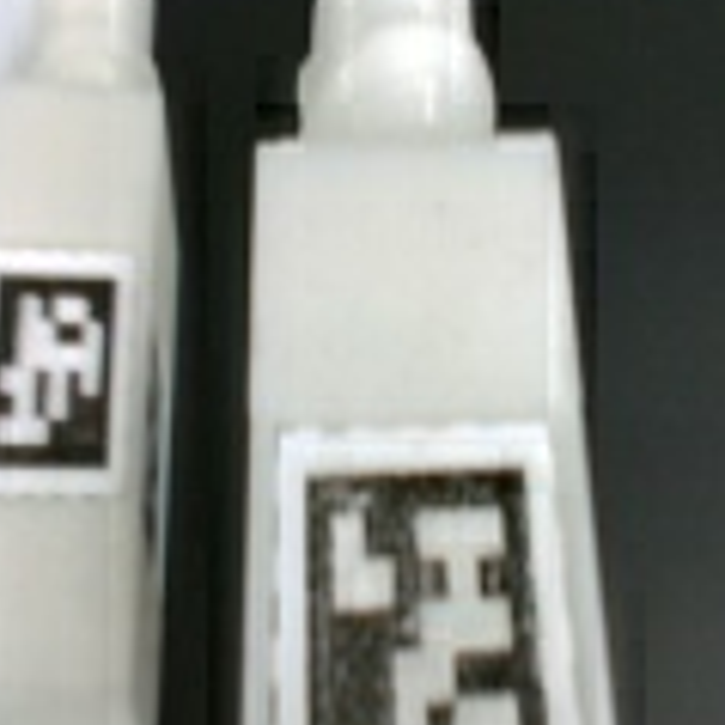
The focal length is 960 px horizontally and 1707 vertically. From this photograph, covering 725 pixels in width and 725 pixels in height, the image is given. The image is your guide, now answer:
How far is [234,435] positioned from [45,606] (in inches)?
1.96

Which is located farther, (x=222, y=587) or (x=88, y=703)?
(x=222, y=587)

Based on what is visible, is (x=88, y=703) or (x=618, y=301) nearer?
(x=88, y=703)

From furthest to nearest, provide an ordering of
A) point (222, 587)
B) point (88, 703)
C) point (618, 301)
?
point (618, 301) → point (222, 587) → point (88, 703)

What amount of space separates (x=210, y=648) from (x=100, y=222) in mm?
48

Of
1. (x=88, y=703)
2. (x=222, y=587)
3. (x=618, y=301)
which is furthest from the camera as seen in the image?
(x=618, y=301)

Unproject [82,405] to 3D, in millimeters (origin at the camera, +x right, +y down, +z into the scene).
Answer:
(-44, 4, 151)

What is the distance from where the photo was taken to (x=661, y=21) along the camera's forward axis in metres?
0.224

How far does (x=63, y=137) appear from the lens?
0.163 metres

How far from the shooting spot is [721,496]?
193mm

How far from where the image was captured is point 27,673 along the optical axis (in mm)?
140

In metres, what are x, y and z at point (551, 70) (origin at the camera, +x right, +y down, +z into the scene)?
(0.042, -0.037, 0.217)

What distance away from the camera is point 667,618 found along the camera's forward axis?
185mm

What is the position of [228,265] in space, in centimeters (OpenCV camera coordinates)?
(-2.7, -1.1, 19.5)

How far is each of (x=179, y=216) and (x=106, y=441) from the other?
0.053 metres

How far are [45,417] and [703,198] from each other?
0.141 meters

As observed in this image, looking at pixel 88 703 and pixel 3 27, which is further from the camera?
pixel 3 27

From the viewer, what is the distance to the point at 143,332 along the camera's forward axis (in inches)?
6.14

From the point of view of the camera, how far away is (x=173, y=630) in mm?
174

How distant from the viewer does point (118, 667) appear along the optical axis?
142 mm

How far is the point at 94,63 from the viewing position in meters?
0.174

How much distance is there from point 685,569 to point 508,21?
0.079 metres
